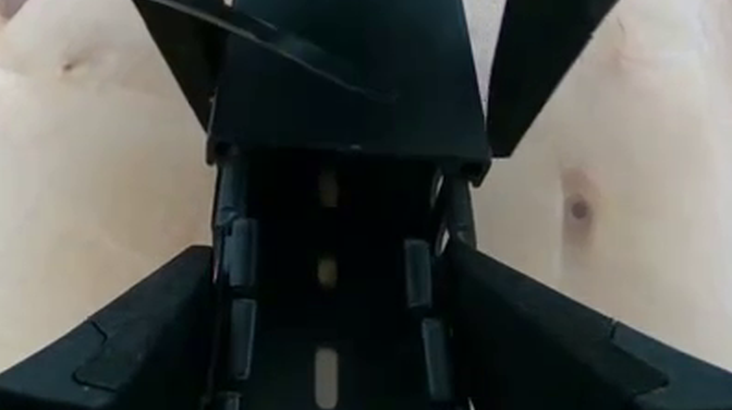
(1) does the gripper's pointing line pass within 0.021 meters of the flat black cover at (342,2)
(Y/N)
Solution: N.
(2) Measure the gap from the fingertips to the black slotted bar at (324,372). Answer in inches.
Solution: About 0.9 inches.
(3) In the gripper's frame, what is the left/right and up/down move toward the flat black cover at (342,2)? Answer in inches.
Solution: 0.1 inches to the right, 1.8 inches up.
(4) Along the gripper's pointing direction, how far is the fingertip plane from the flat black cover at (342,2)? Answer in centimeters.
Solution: About 3.1 centimeters.
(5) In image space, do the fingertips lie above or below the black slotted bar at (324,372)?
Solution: Above.
